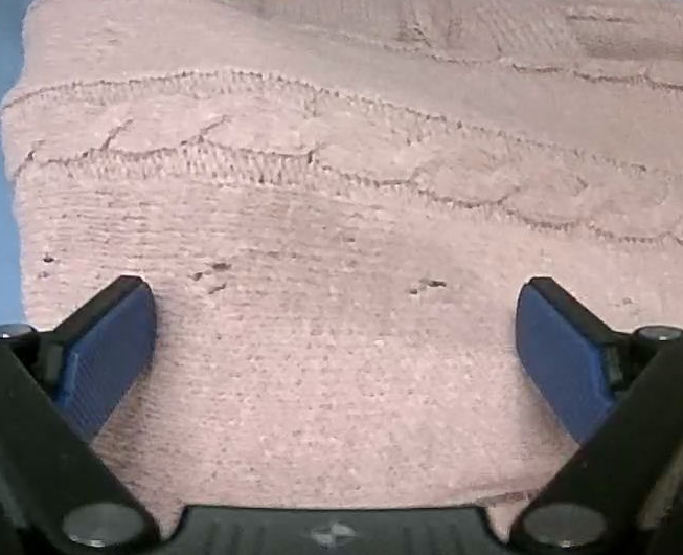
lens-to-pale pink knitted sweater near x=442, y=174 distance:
17.2 centimetres
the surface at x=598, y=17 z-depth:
27.5 centimetres
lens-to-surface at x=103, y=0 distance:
20.6 centimetres
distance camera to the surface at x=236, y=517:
6.8 centimetres
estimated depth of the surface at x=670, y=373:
9.5 centimetres
